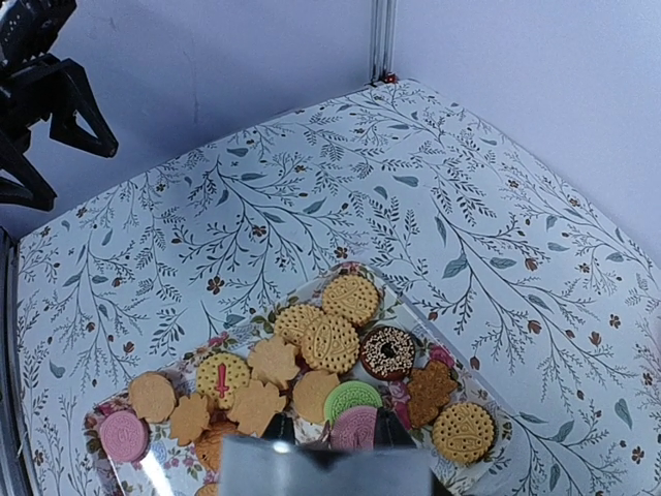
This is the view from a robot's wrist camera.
If the flowered tray located at (170, 469) were pushed a little toward the left edge of the frame, would it get farther from the centre? Answer in JSON.

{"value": "yes"}

To set a cup down as far from the pink cookie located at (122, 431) as possible, which side of the image should it go on, right or left? Answer in JSON.

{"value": "right"}

